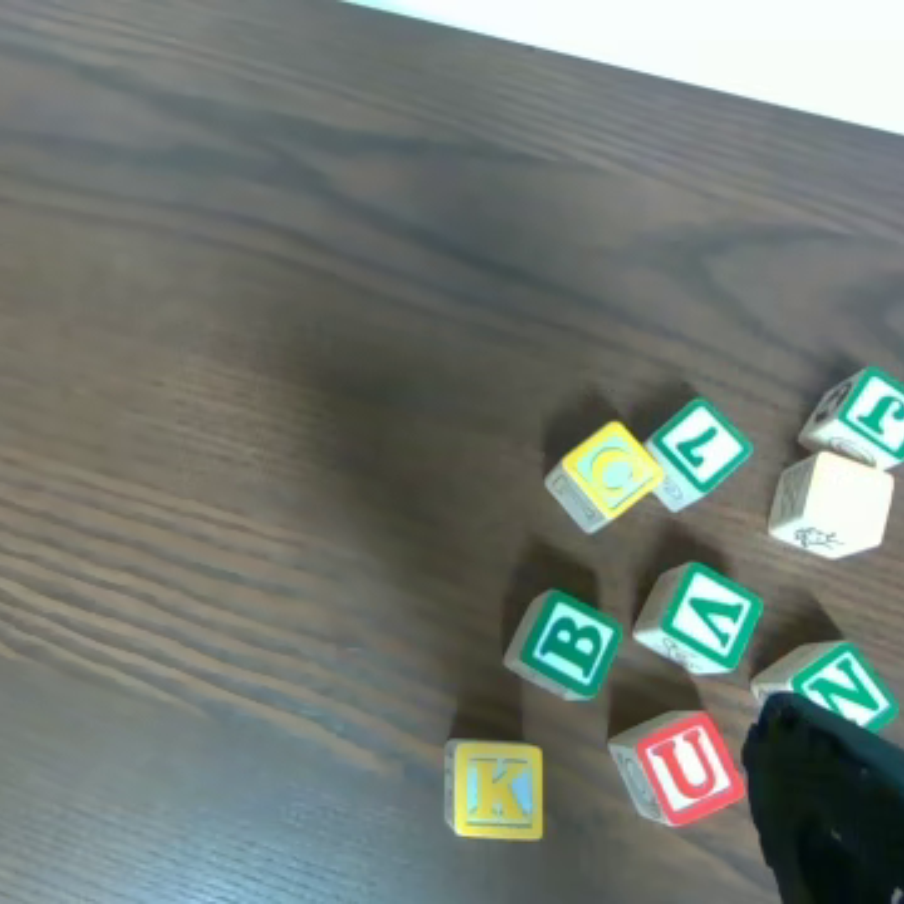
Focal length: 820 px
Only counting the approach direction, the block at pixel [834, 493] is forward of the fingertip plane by 20 cm.
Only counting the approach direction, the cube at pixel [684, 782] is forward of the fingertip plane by 13 cm.
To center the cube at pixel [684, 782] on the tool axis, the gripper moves 12 cm right and 15 cm down.
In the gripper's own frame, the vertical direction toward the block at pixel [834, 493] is down.
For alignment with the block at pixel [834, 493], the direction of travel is right.
